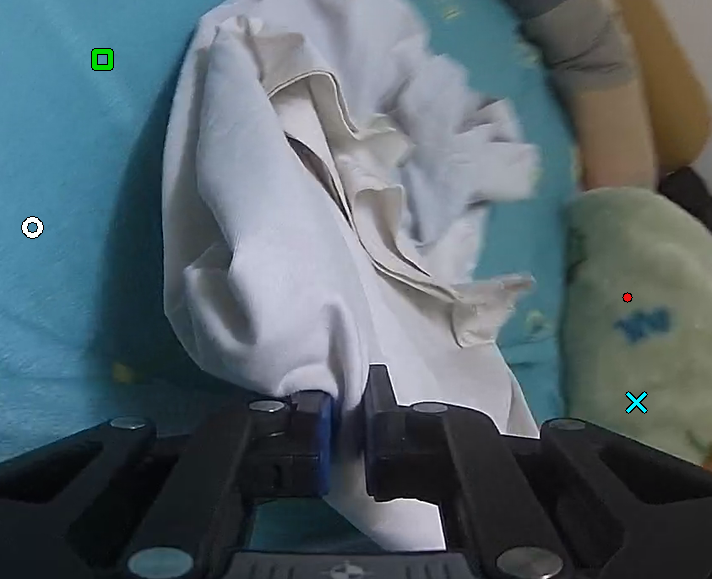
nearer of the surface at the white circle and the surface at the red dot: The surface at the white circle.
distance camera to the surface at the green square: 0.254 m.
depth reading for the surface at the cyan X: 0.525 m.
